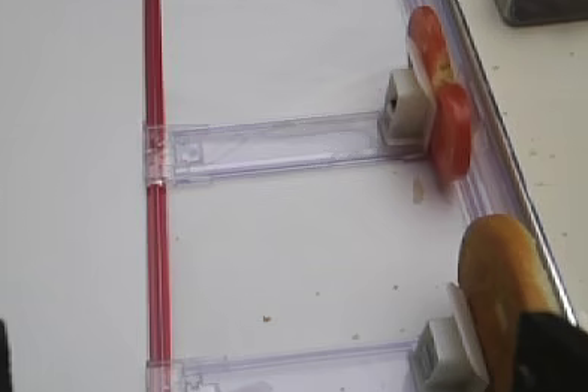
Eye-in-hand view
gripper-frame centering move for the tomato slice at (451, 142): right by 9.4 cm / down by 3.4 cm
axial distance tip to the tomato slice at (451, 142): 23.3 cm
